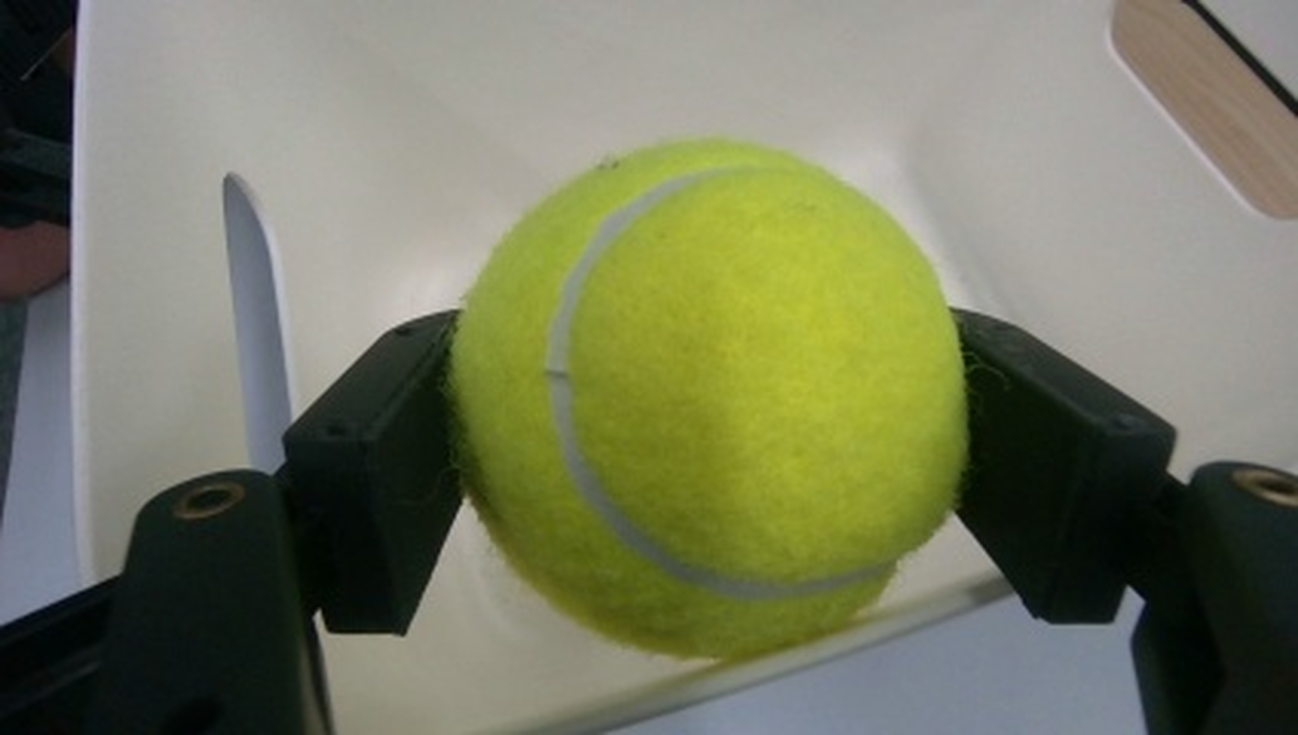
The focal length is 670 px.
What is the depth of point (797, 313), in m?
0.073
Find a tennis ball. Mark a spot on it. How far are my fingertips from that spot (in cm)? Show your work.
Where the fingertips would meet: pixel (700, 405), depth ≈ 11.2 cm
Tennis ball: pixel (708, 375), depth ≈ 7.2 cm
Forward = object depth - fingertip depth = 7.2 - 11.2 = -4.0 cm
Right of the fingertips ≈ -0.2 cm
Down from the fingertips ≈ -0.6 cm
Straight-line distance = √(forward² + right² + down²) = √((-4.0)² + (-0.2)² + (-0.6)²) = 4.0 cm
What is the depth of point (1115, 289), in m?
0.225
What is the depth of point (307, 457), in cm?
6.9
